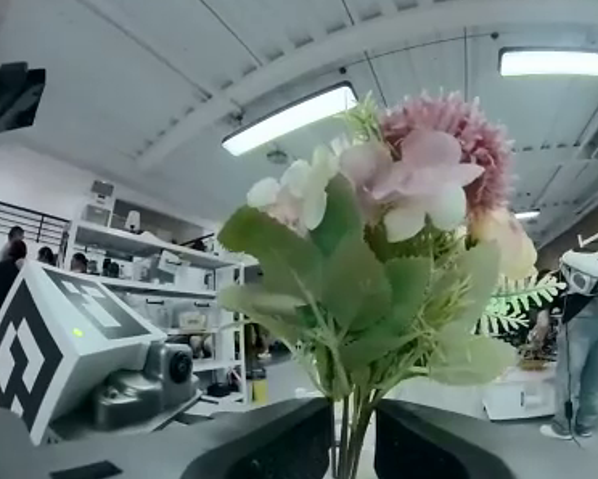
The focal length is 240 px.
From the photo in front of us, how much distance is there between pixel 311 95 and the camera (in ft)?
5.281

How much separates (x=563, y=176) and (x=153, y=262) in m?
5.264

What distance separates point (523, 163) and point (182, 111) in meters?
3.701

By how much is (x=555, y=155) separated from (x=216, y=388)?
5114 millimetres

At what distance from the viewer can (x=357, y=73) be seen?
5.666 feet

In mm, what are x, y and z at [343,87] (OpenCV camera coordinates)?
(248, -1000, 1489)

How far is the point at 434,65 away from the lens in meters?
1.529

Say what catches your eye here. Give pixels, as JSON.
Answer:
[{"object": "green stems", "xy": [352, 433]}]

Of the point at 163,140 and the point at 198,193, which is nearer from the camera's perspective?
the point at 163,140

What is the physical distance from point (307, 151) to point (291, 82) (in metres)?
0.933

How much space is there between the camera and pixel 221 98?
1.926 metres

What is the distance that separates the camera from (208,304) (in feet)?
8.135

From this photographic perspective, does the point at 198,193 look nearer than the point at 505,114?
No

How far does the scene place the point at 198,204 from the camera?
12.661ft

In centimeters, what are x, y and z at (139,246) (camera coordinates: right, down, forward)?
(-157.4, 2.8, 229.2)

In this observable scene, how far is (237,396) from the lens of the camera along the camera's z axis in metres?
2.666

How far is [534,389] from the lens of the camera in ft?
3.728

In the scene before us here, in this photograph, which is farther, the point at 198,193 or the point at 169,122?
the point at 198,193
